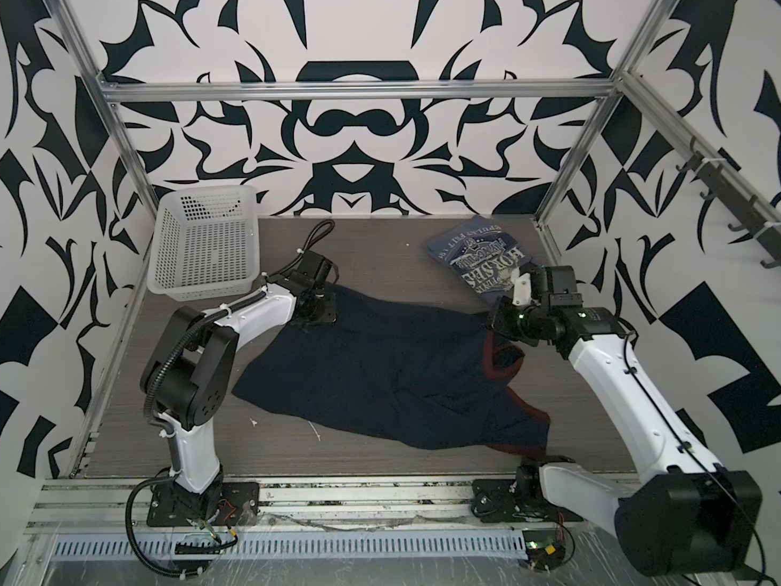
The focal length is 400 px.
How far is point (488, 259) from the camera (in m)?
1.084
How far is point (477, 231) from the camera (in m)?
1.152
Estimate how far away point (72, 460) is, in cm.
85.0
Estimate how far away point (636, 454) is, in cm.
45.2
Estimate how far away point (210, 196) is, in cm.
117.2
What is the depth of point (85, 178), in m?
0.925
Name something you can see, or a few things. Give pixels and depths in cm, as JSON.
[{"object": "blue-grey tank top", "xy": [481, 251], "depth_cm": 110.2}, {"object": "white plastic laundry basket", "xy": [205, 239], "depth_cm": 117.0}]
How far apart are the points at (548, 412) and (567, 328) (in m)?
0.394
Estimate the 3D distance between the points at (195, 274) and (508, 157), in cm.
92.4
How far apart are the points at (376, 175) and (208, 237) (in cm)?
52.1
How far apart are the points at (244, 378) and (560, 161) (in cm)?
101.8
